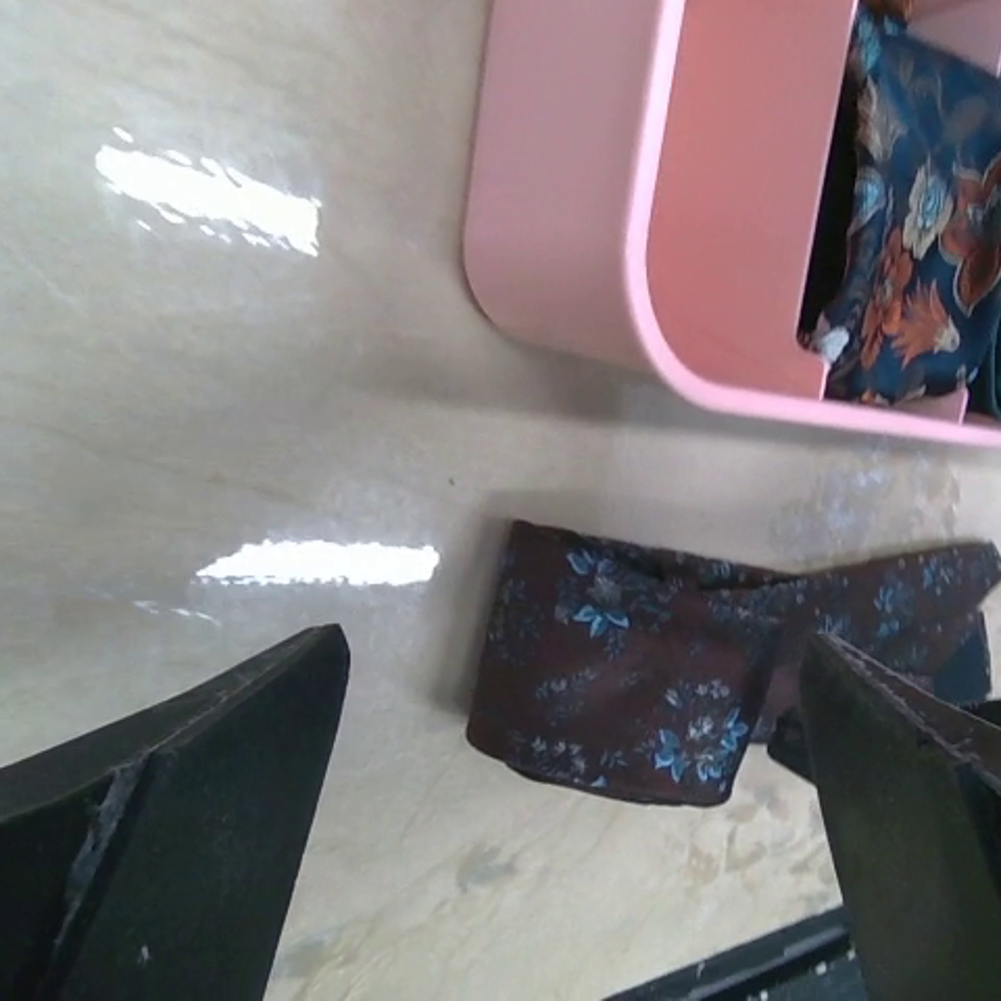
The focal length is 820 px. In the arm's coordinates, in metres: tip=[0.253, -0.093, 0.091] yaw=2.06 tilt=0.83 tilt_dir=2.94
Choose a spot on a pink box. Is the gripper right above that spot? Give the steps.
Pink box: at (653, 134)
Spot straight below the gripper: (398, 538)
Offset right in the image: about 0.014 m
Offset up in the image: about 0.086 m
Image right, in the arm's axes = (cos(yaw), sin(yaw)) = (cos(2.06), sin(2.06)) = (-0.470, 0.883)
Image up, in the arm's axes = (-sin(yaw), cos(yaw)) = (-0.883, -0.470)
Move = offset right * image right + offset up * image up = 0.014 * (-0.470, 0.883) + 0.086 * (-0.883, -0.470) = (-0.083, -0.028) m
New position = tip + move = (0.253, -0.093) + (-0.083, -0.028) = (0.170, -0.121) m
Distance to move = sqrt((-0.083)^2 + (-0.028)^2) = 0.088 m
Lined up (within 0.02 m)? 0.088 >= 0.02, so no
